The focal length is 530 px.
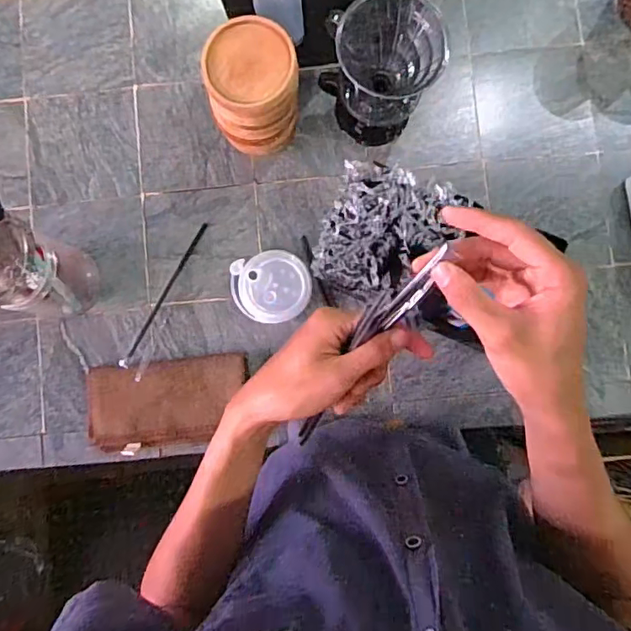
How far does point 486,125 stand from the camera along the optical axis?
706 millimetres

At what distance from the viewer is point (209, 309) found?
0.69 meters

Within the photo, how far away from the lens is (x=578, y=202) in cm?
69.6

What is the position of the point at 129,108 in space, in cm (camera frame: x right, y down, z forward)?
(-25.2, -28.1, 72.3)

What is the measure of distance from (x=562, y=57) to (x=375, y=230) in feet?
1.47

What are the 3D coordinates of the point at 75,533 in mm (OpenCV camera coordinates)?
(-740, 672, 1646)

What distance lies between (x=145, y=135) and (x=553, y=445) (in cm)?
62.0

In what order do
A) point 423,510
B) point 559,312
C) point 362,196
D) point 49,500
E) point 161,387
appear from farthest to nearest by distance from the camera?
point 49,500
point 161,387
point 362,196
point 423,510
point 559,312

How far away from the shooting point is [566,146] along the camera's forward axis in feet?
2.30

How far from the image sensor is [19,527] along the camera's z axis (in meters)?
1.61

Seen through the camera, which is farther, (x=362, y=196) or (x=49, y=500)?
(x=49, y=500)

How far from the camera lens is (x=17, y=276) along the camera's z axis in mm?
570

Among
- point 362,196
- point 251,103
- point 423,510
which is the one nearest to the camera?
point 423,510

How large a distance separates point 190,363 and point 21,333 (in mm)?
233

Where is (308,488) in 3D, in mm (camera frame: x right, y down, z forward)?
(-7, 162, 502)

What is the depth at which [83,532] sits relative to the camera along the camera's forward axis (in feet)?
5.46

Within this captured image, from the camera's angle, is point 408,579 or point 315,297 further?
point 315,297

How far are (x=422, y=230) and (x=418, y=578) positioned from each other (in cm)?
27.8

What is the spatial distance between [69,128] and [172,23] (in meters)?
0.20

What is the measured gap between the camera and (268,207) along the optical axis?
0.70 metres

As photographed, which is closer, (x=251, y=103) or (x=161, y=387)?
(x=251, y=103)

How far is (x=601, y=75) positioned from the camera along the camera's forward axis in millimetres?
709

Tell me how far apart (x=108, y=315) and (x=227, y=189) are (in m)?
0.23
